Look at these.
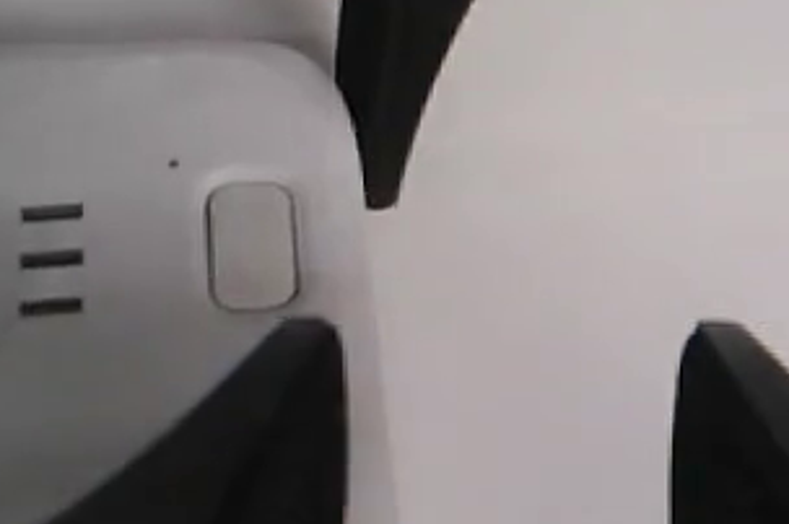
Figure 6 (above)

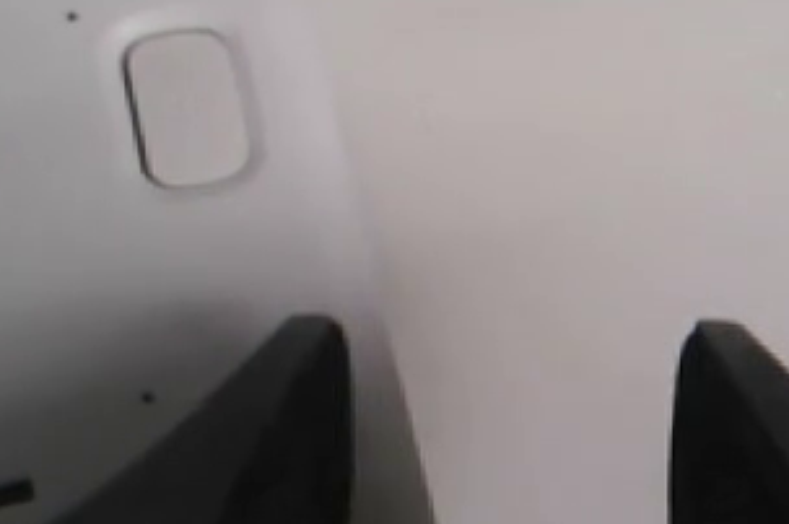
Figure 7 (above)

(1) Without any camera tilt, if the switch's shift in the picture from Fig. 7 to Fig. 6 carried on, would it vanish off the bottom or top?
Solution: bottom
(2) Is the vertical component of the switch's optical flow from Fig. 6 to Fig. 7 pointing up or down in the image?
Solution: up
